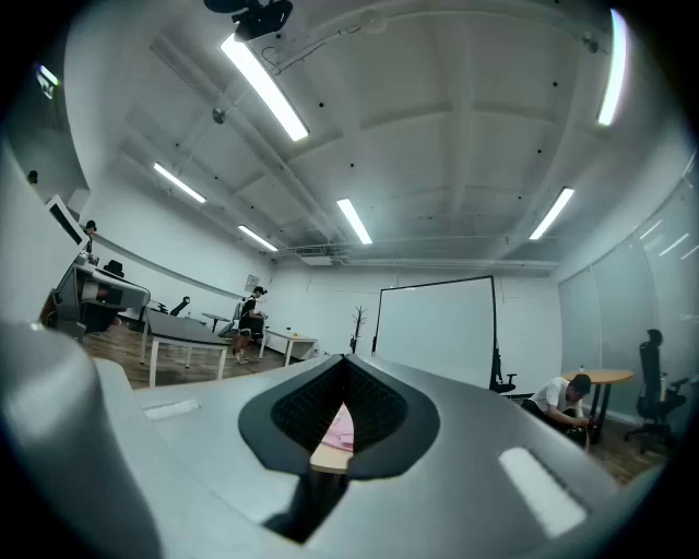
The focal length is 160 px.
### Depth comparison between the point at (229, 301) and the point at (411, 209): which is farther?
point at (229, 301)

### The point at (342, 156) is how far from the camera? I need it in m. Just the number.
2.33

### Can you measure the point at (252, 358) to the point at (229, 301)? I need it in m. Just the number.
1.99

